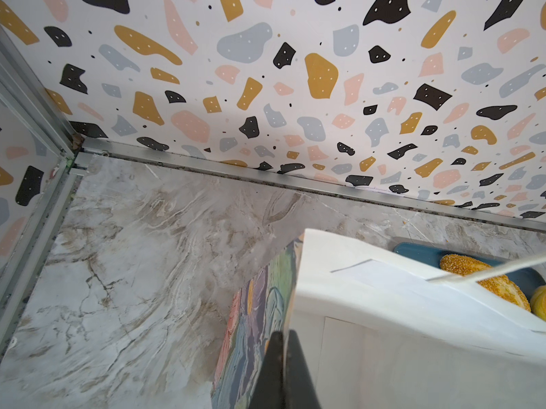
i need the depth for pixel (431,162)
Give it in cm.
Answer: Depth: 42.6 cm.
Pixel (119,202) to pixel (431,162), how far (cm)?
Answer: I get 54.3 cm.
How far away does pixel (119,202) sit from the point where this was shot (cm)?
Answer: 35.7 cm or so.
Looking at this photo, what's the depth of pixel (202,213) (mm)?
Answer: 378 mm from the camera.
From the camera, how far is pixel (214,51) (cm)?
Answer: I'd estimate 27.8 cm.
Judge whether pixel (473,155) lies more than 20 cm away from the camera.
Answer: yes
